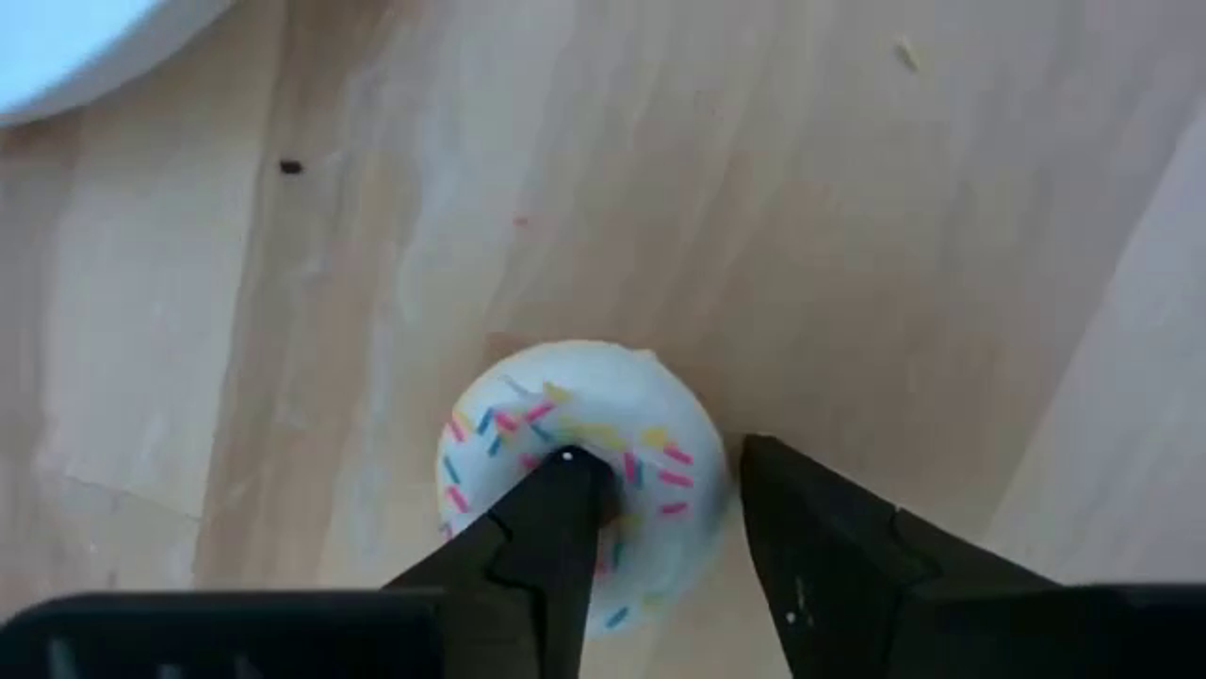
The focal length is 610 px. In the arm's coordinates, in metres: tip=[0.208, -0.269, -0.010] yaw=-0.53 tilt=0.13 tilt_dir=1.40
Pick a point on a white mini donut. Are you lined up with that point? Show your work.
White mini donut: pixel (669, 430)
Spot straight below the gripper: (664, 451)
Gap right in the image ≈ 0.000 m
Gap up in the image ≈ 0.007 m
Image right, in the arm's axes = (cos(yaw), sin(yaw)) = (cos(-0.53), sin(-0.53)) = (0.863, -0.506)
Image up, in the arm's axes = (-sin(yaw), cos(yaw)) = (0.506, 0.863)
Move = gap right * image right + gap up * image up = 0.000 * (0.863, -0.506) + 0.007 * (0.506, 0.863) = (0.004, 0.006) m
Goal = tip + move = (0.208, -0.269) + (0.004, 0.006) = (0.212, -0.263) m
Length of the move = sqrt(0.004^2 + 0.006^2) = 0.007 m
Lined up (within 0.02 m)? 0.007 < 0.02, so yes
